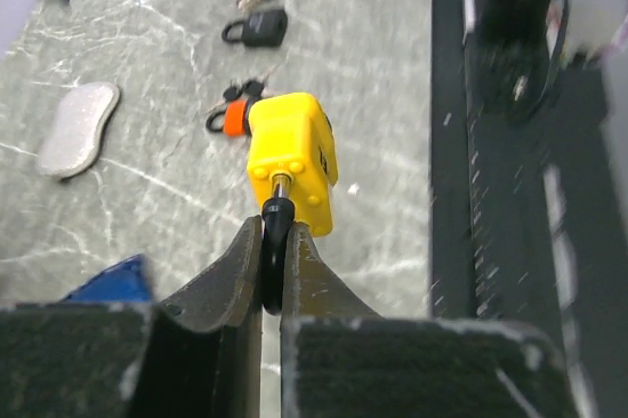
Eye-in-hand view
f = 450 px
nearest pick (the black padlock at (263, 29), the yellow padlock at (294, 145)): the yellow padlock
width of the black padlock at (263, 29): 5 cm
